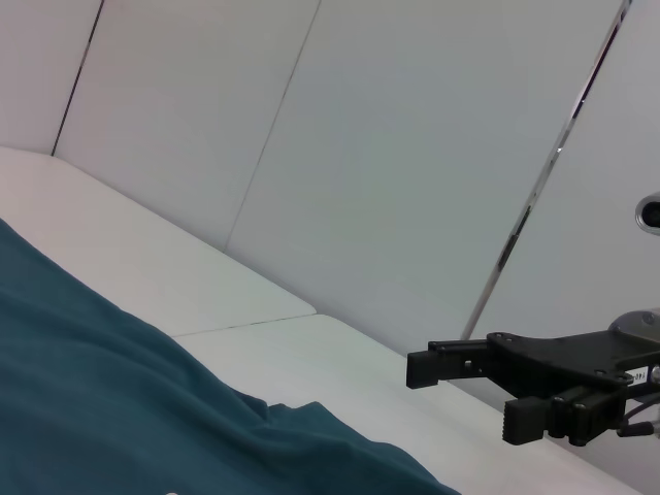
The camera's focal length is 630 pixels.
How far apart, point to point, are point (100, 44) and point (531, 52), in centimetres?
about 70.5 centimetres
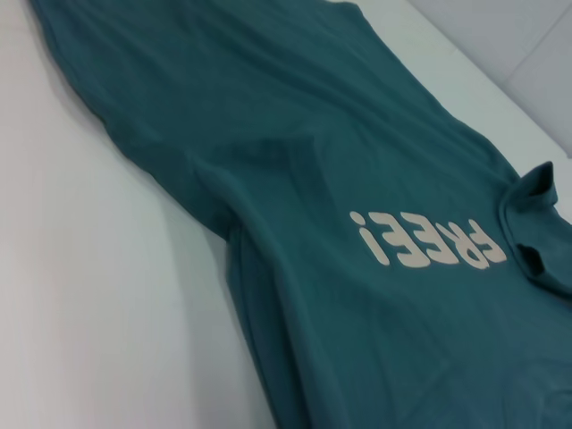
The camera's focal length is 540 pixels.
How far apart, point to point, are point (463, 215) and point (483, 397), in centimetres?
about 21.4 centimetres
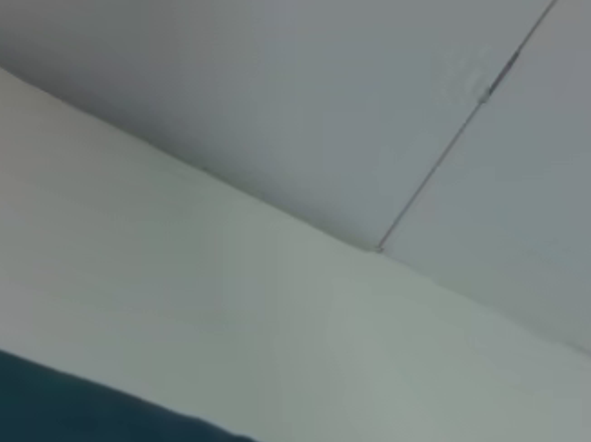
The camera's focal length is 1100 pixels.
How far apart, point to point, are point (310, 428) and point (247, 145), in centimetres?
about 35.0 centimetres
